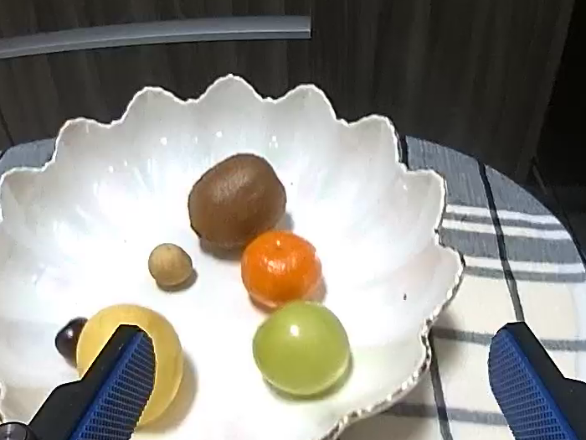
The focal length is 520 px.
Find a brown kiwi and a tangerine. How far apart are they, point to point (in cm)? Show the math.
Brown kiwi: at (236, 210), depth ≈ 31.1 cm
Tangerine: at (282, 269), depth ≈ 28.5 cm
Offset across the image ≈ 4.3 cm
Depth offset = 31.1 - 28.5 = 2.6 cm
Straight-line distance = sqrt(offset across the image^2 + depth offset^2) = sqrt(4.3^2 + 2.6^2) = 5.0 cm
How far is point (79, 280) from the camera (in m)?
0.314
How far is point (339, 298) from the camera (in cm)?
31.0
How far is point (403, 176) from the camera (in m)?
0.316
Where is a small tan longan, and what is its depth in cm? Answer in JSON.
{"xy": [172, 265], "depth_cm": 30.2}
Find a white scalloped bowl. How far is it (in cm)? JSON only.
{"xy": [79, 200], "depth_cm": 33.6}
